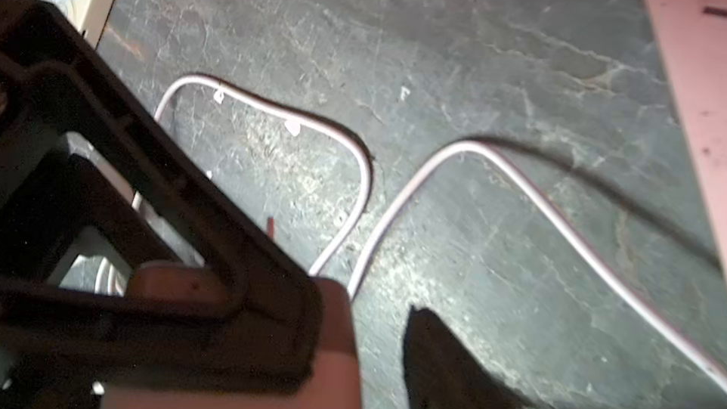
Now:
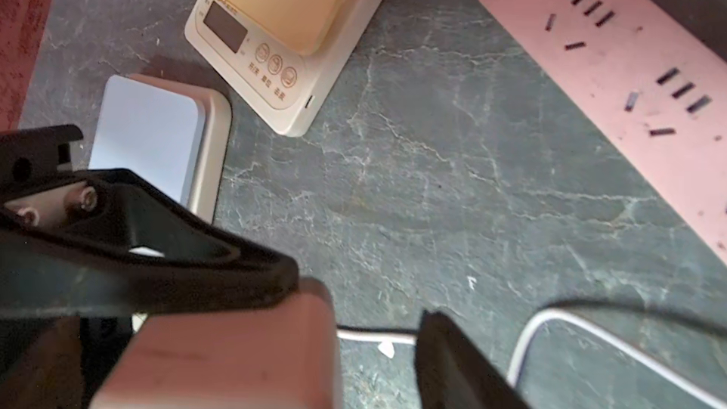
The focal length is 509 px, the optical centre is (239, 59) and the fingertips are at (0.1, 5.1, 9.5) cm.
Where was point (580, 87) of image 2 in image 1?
out of view
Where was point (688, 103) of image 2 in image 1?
out of view
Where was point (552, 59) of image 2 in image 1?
out of view
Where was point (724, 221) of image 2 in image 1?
[726, 129]
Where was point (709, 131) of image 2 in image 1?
out of view
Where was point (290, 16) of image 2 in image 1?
out of view
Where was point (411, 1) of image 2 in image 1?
out of view
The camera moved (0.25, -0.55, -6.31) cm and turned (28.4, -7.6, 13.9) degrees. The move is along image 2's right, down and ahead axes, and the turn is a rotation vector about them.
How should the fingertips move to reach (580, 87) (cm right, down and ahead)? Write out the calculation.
Match in image 1: out of view, so can't triangulate
Estimated depth ≈ 20.9 cm
Right of the camera = (x − centre x) × depth / focal length = (580 − 239) × 20.9 / 509 = 14.0 cm
Down from the camera = (y − centre y) × depth / focal length = (87 − 59) × 20.9 / 509 = 1.1 cm
From the fingertips = (right, down, depth) − fingertips = (14.0, 1.1, 20.9) − (0.1, 5.1, 9.5) = (13.9, -4.0, 11.4) cm
Is that point where the fingertips would close? no
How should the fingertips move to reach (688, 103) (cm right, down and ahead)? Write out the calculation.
Match in image 1: out of view, so can't triangulate
Estimated depth ≈ 18.5 cm
Right of the camera = (x − centre x) × depth / focal length = (688 − 239) × 18.5 / 509 = 16.3 cm
Down from the camera = (y − centre y) × depth / focal length = (103 − 59) × 18.5 / 509 = 1.6 cm
From the fingertips = (right, down, depth) − fingertips = (16.3, 1.6, 18.5) − (0.1, 5.1, 9.5) = (16.2, -3.5, 9.0) cm
Is that point where the fingertips would close? no
